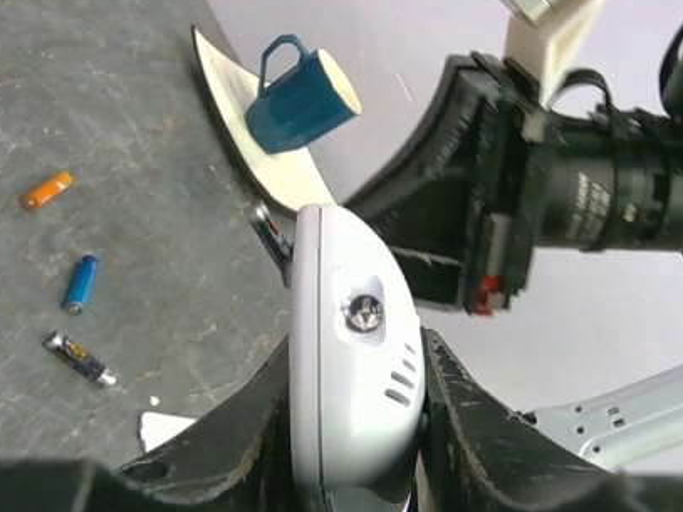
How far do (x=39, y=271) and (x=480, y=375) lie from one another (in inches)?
23.81

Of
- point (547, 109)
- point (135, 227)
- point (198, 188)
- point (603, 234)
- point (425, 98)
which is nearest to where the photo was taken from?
point (547, 109)

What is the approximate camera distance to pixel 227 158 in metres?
0.676

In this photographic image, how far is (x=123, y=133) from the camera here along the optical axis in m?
0.526

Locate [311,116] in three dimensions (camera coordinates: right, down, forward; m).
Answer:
(-0.032, -0.150, 0.714)

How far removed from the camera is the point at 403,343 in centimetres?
9.2

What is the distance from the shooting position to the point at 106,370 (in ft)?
1.200

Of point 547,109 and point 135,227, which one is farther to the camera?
point 135,227

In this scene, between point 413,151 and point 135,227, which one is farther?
point 135,227

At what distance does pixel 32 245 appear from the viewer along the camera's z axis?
0.378 m

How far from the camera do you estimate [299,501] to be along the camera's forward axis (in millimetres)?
102

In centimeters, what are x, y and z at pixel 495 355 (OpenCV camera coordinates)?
(19.9, 12.7, 83.7)

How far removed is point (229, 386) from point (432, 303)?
0.764ft

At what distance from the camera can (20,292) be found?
1.160 feet

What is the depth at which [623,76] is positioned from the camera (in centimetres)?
75.4

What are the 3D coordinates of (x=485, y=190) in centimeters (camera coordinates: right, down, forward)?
(5.7, -2.6, 25.7)

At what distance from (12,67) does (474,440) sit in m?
0.451

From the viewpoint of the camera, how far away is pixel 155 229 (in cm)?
49.5

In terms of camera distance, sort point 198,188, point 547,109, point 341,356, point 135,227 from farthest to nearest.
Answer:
point 198,188 > point 135,227 > point 547,109 > point 341,356

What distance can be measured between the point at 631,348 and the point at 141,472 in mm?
809

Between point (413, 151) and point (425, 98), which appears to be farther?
point (425, 98)

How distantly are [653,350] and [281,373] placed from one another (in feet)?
2.529

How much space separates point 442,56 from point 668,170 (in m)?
0.601
